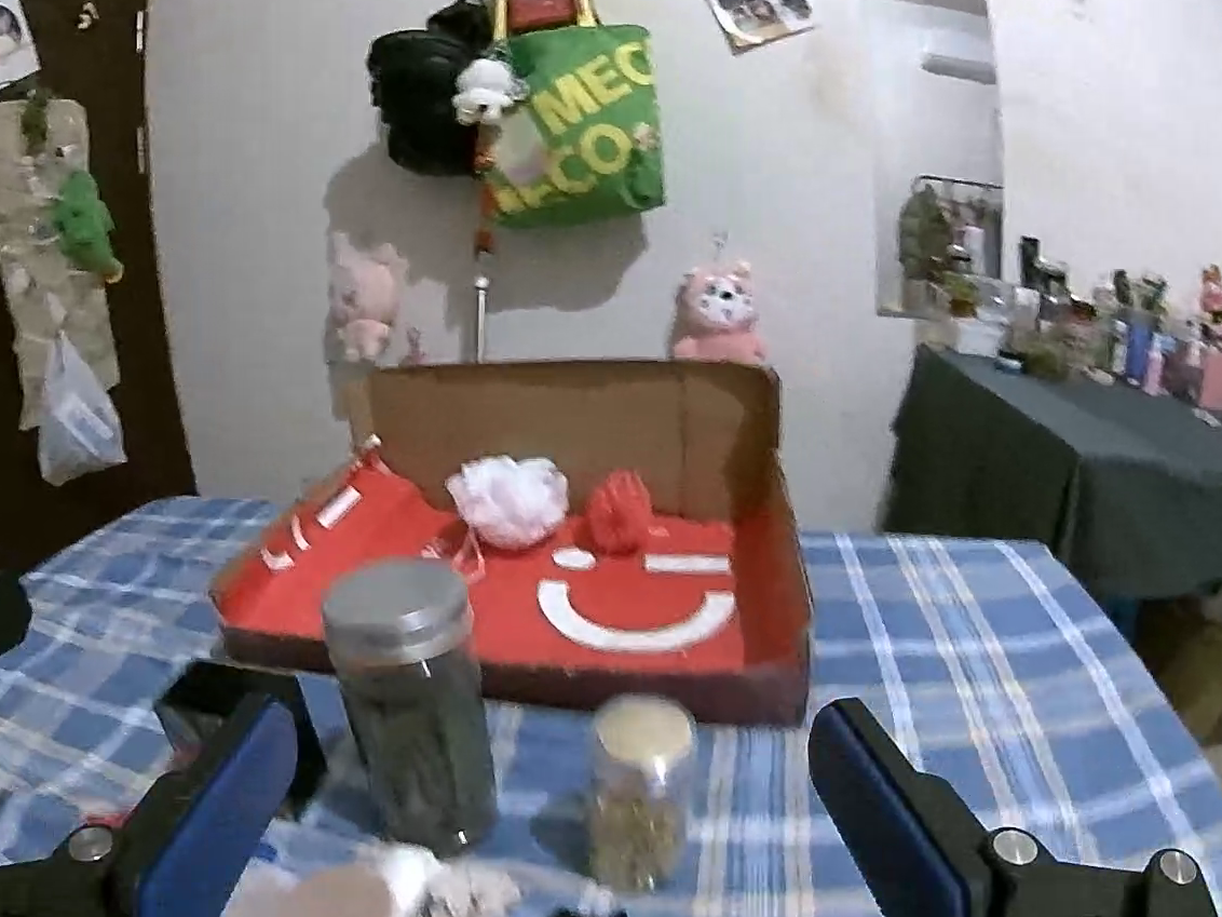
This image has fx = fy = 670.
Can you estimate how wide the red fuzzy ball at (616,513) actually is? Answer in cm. 5.1cm.
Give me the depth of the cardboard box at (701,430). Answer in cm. 53.5cm.
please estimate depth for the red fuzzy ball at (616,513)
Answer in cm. 50.0cm.
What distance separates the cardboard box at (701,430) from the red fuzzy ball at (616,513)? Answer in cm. 10.7cm.
